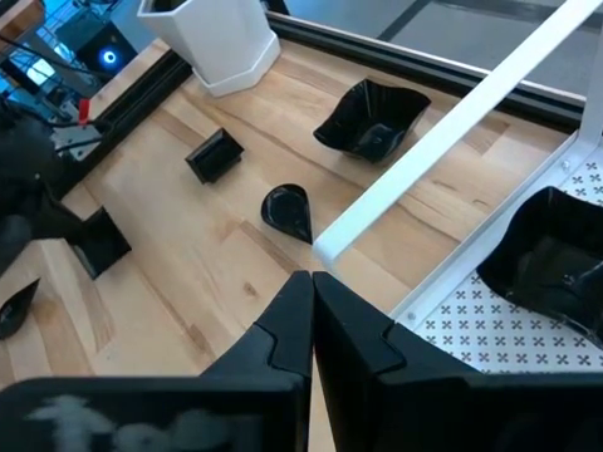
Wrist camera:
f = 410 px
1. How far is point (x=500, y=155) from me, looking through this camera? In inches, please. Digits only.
14.2
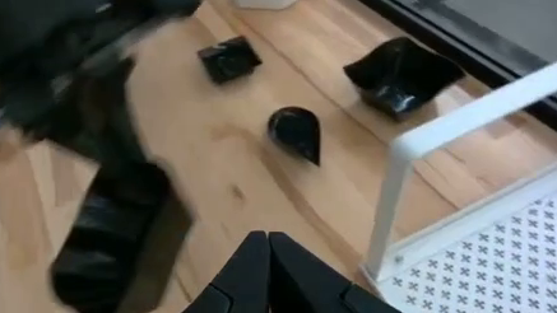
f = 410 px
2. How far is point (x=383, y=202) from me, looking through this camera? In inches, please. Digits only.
9.5
